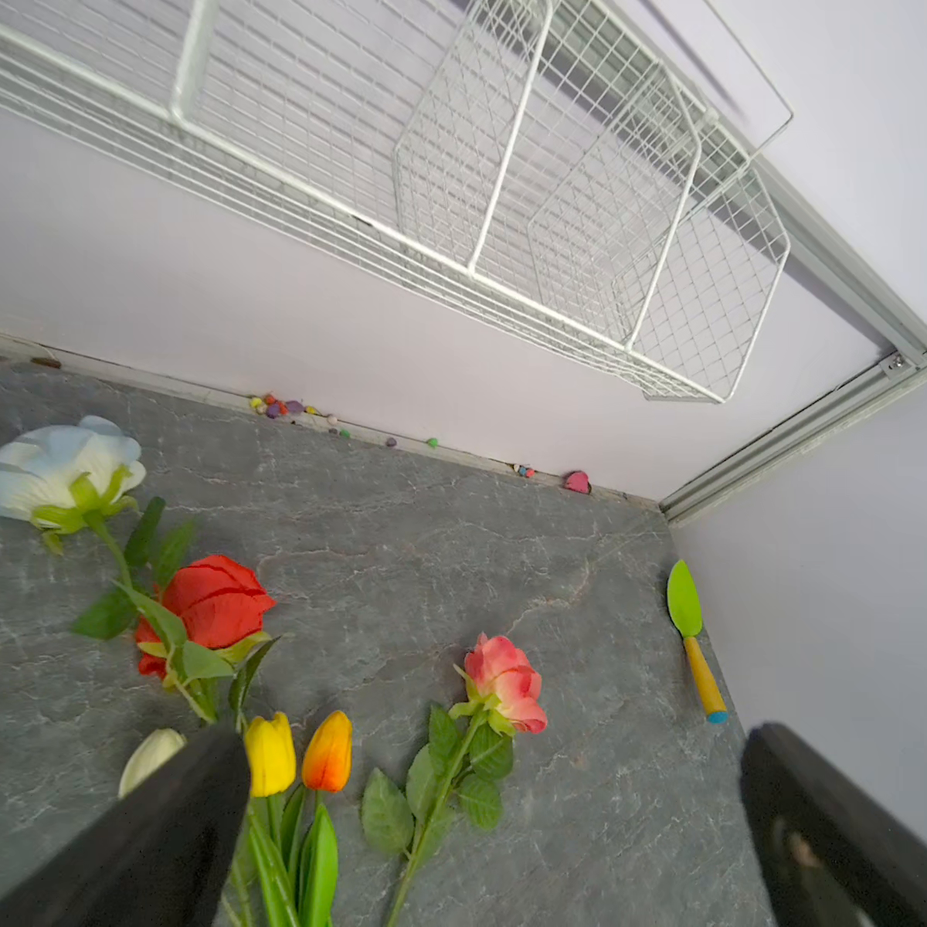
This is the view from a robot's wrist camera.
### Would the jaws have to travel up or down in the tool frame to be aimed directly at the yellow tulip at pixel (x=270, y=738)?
down

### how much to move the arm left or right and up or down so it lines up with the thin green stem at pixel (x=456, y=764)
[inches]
left by 0.9 and down by 12.0

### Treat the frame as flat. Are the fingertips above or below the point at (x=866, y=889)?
above

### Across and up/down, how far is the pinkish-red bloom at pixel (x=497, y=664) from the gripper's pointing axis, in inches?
right by 0.4 and down by 10.3

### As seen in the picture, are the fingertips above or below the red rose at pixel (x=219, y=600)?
below

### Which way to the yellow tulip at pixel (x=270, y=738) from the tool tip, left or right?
left

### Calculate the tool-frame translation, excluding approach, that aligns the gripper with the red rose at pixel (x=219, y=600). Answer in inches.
left by 6.9 and down by 5.7

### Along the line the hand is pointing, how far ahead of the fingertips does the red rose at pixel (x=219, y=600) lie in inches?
8.0

